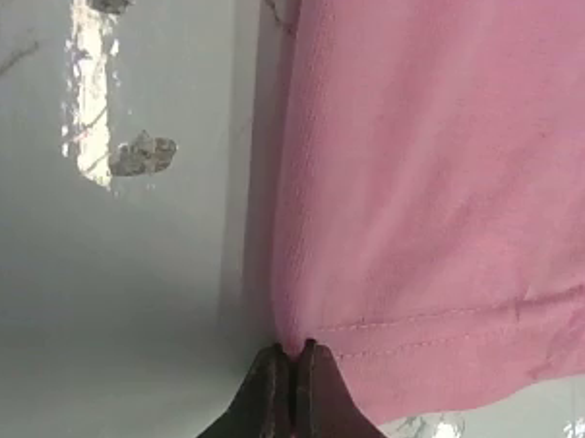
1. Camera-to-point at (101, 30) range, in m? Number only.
0.115
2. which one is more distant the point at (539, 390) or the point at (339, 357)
point at (539, 390)
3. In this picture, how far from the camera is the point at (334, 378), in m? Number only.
0.123
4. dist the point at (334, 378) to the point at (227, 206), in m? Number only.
0.036
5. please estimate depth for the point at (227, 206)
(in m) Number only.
0.135
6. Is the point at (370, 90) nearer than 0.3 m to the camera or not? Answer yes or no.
Yes.
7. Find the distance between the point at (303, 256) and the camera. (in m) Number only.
0.141
